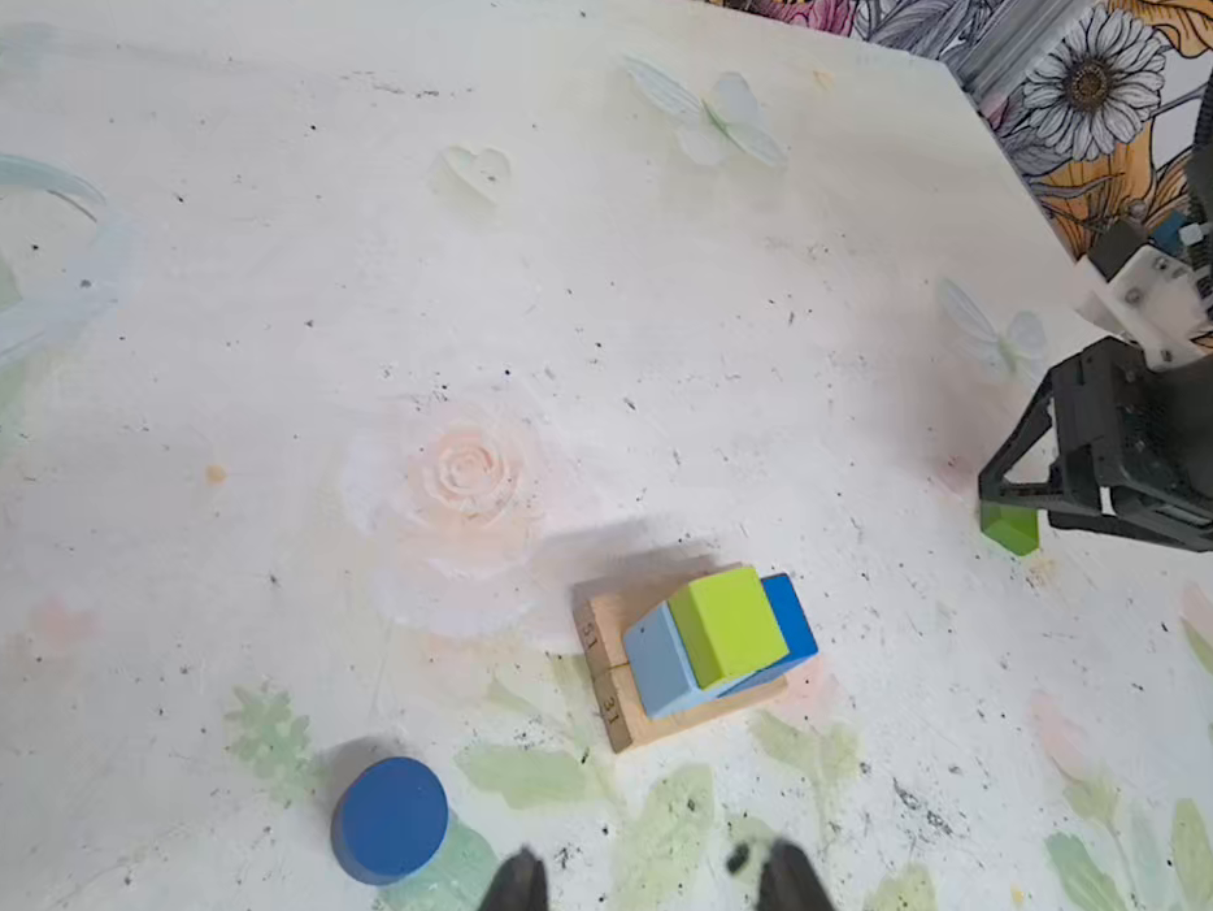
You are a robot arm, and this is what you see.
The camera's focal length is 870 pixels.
Edge to edge, the green cube near 718,610 spans 3.3 cm.
The distance from the camera to the green cube near 718,610 comes out to 28.4 cm.
